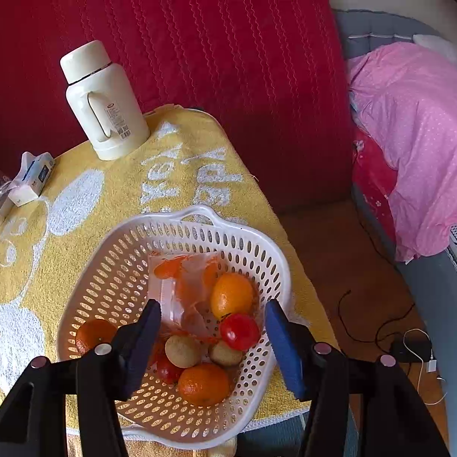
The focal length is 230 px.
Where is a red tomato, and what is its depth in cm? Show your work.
Pixel: (239, 330)
Endpoints: (226, 343), (253, 319)
Size in pixels = sqrt((253 - 226)^2 + (343 - 319)^2) = 36 px
Real size: about 2.7 cm
Distance from the camera = focal length * real size / size in pixels = 230 * 2.7 / 36 = 17.2 cm
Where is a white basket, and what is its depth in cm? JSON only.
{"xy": [111, 289], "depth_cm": 20.6}
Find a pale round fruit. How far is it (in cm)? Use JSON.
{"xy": [182, 350], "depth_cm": 16.2}
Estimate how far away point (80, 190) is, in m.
0.38
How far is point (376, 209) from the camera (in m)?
0.86
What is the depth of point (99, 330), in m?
0.16
